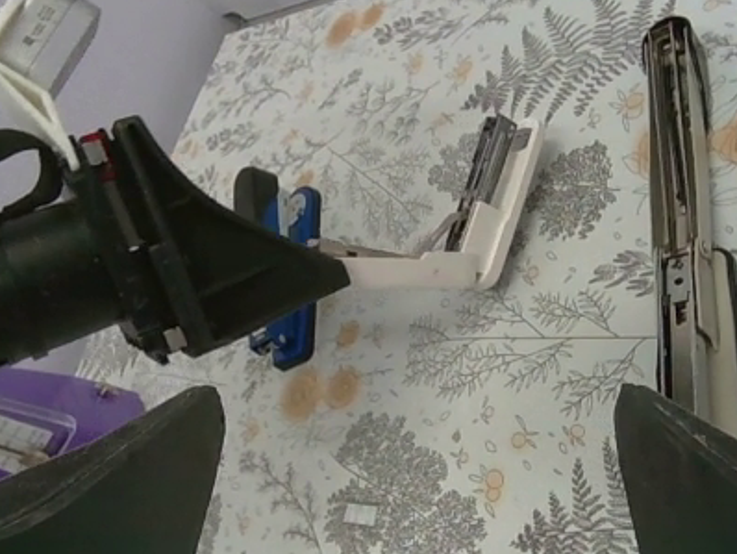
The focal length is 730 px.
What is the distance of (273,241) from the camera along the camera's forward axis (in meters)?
0.33

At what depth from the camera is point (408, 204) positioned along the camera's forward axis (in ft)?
1.68

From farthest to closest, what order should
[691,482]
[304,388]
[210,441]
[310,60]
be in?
[310,60] > [304,388] > [210,441] > [691,482]

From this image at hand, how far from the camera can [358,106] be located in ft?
2.00

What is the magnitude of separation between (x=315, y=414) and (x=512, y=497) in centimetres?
16.9

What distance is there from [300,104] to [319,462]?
34.7cm

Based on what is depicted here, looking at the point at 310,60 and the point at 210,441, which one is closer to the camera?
the point at 210,441

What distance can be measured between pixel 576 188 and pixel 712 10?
4.83 inches

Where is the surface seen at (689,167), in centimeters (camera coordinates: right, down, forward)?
(15.2, -5.2, 33.4)

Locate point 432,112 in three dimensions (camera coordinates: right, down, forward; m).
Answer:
(0.047, -0.120, 0.536)

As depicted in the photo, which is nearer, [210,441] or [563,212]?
[210,441]

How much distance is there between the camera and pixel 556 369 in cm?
37.3

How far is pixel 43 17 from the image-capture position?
0.965 ft

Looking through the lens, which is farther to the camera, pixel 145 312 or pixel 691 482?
pixel 145 312

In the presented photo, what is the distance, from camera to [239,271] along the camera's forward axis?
325mm

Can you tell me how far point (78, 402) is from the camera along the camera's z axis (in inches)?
23.75

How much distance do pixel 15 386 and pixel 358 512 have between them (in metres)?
0.31

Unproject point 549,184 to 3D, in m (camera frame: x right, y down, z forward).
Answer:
(0.107, -0.055, 0.428)

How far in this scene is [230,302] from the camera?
1.062ft

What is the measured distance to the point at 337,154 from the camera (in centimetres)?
60.0

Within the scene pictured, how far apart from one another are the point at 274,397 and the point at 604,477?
26.6 centimetres

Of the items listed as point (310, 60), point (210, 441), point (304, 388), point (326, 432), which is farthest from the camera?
point (310, 60)

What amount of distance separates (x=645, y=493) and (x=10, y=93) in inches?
10.54
